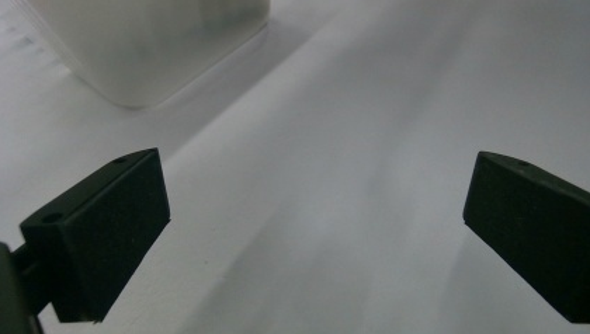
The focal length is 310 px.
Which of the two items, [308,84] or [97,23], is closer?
[97,23]

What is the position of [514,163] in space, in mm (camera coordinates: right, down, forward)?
(55, -1, 75)

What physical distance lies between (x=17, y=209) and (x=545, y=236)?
0.692 ft

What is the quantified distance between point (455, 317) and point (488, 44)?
0.185 meters

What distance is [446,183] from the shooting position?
0.149 meters

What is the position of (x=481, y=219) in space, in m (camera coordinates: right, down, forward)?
(0.050, 0.014, 0.081)

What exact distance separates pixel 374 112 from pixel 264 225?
0.298 ft

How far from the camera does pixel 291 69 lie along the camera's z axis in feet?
0.665

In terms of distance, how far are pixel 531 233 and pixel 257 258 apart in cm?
9.8

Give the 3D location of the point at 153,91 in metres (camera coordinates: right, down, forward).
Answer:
(-0.085, -0.045, 0.183)

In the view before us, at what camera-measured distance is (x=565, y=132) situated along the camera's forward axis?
16.2cm

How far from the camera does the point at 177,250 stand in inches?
5.33

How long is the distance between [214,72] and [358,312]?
168mm

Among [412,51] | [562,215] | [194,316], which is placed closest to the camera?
[562,215]

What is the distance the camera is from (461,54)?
204 mm

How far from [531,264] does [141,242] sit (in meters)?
0.094

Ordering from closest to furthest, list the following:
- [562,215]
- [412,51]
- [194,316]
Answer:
[562,215], [194,316], [412,51]

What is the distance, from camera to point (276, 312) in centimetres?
11.9

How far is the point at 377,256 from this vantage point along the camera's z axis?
13.0 cm

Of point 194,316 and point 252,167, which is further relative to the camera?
point 252,167

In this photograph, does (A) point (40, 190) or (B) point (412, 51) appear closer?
(A) point (40, 190)

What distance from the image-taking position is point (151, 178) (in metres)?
0.084

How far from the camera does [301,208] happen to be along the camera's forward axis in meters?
0.144
